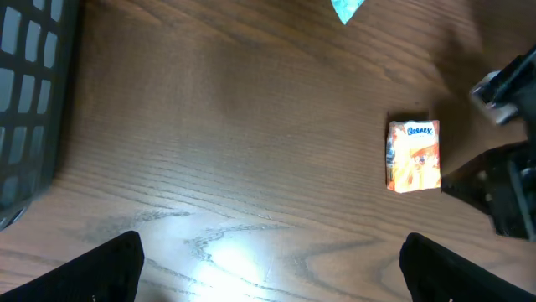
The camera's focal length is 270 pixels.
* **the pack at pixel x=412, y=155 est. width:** 6 cm
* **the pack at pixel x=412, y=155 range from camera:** 29 cm
